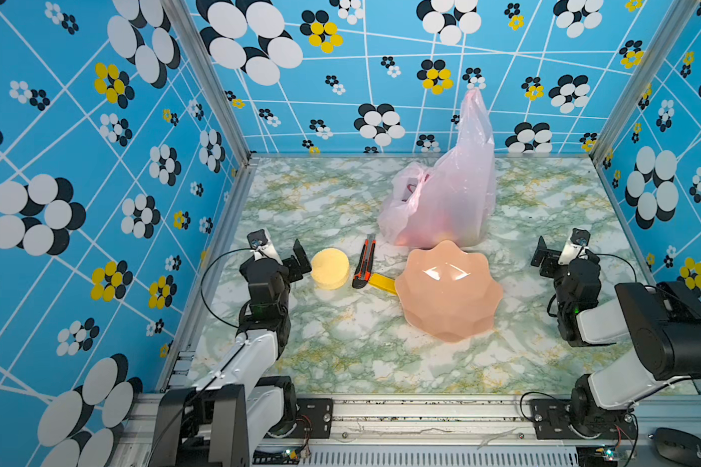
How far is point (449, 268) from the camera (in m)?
0.953
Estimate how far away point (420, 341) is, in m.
0.853
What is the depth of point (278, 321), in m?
0.663
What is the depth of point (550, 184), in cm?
115.5
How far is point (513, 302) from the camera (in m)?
0.916
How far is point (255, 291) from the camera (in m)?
0.649
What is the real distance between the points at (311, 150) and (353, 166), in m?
0.170
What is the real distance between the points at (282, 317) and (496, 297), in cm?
49.4
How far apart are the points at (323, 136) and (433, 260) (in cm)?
56.5
